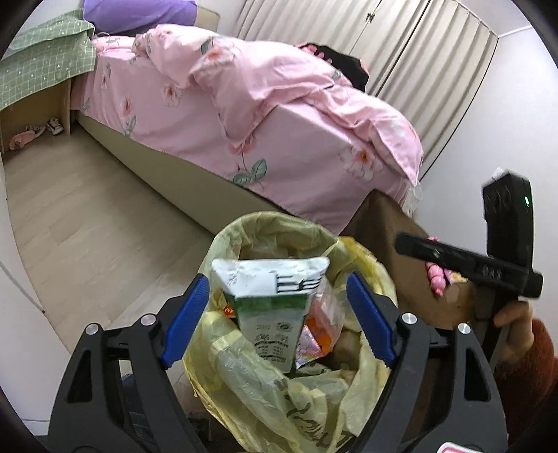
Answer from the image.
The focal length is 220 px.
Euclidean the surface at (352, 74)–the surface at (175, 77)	606 millimeters
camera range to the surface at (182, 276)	666 millimeters
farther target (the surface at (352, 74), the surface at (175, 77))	the surface at (352, 74)
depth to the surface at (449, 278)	334 millimeters
